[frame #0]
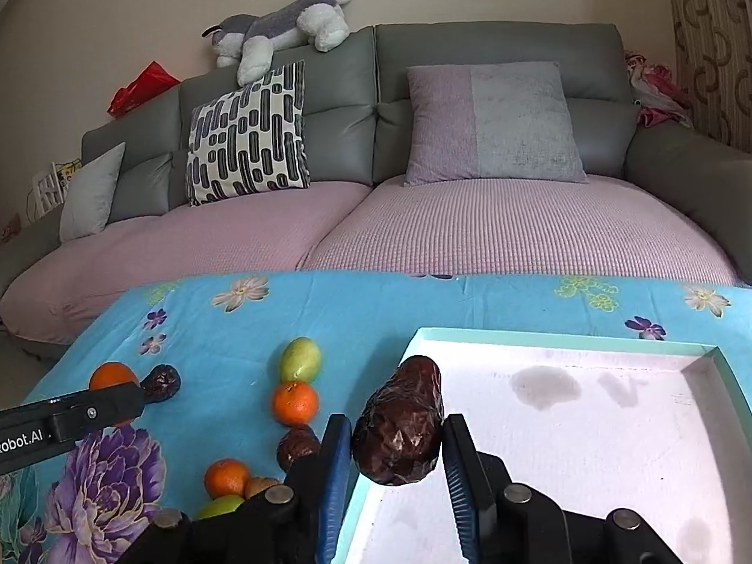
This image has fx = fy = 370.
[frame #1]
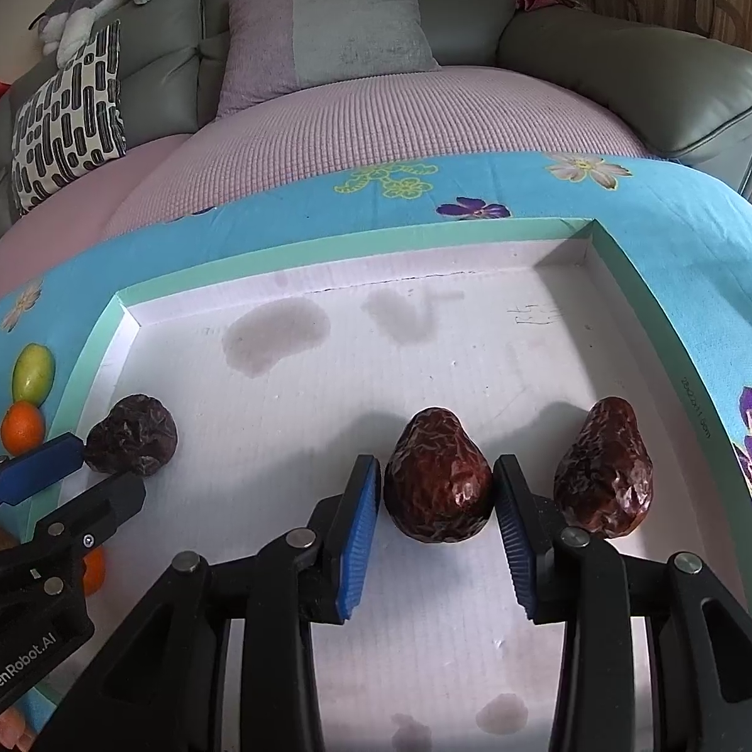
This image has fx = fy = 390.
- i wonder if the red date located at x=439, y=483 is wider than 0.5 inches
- yes
